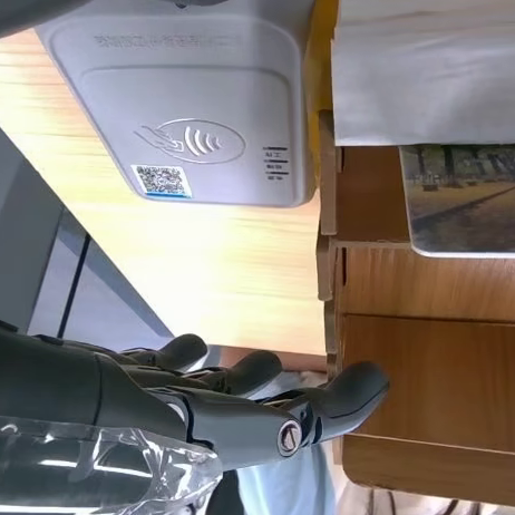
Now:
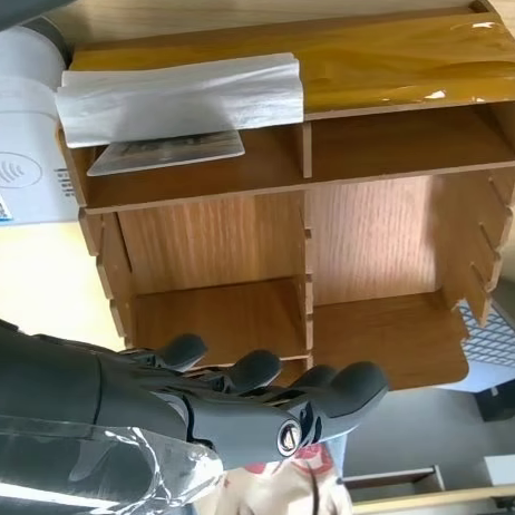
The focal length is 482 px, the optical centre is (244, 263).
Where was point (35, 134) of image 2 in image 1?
[249, 99]
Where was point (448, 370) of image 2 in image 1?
out of view
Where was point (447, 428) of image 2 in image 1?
out of view
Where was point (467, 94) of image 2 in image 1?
out of view
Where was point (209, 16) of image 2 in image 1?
out of view
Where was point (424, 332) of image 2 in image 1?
out of view
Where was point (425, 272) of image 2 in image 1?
out of view
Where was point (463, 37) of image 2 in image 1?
out of view
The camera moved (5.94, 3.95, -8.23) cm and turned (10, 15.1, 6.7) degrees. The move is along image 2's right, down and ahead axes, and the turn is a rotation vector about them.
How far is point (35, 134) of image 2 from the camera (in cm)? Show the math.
Same point in image 1: (249, 99)
Lens distortion: small
Without the rotation = (249, 99) rotated by (-10, -15.1, -6.7) degrees = (107, 192)
Shift in x = 107 - 35 = 72 px
Pixels from centre = 107 - 244 = -137 px
Depth = (focal length * move right - pixels from centre * move ahead) / shift = (482 * 5.94 - (-137) * (-8.23)) / 72 = (2863.08 - 1127.51) / 72 = 1735.57 / 72 = 24.1 cm
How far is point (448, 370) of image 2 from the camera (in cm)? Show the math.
Same point in image 1: out of view, so can't triangulate
Depth by eye ~ 28.0 cm
